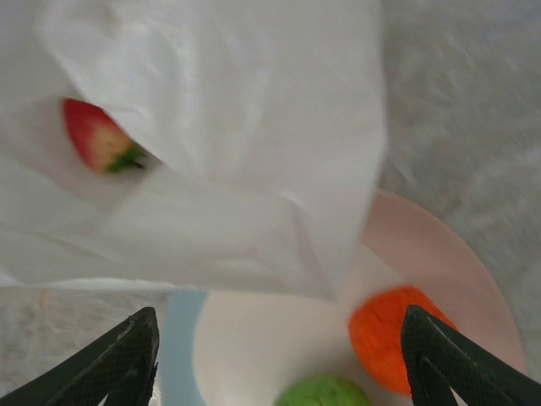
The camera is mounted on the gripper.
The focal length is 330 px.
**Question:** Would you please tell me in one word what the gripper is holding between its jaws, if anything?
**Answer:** Nothing

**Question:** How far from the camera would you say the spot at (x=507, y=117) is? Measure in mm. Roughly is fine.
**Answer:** 267

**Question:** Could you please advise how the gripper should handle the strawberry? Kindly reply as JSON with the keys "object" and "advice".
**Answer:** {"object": "strawberry", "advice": "Move any loose white material out of the way, then close the jaws gently so the strawberry is not squashed."}

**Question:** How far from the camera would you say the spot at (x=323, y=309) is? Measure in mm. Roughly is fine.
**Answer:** 246

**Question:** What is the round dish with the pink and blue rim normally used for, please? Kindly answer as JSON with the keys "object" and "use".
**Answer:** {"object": "round dish", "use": "holding or serving food"}

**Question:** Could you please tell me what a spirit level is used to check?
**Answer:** Whether a surface is level or upright

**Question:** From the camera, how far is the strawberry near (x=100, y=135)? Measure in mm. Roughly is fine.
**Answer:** 270

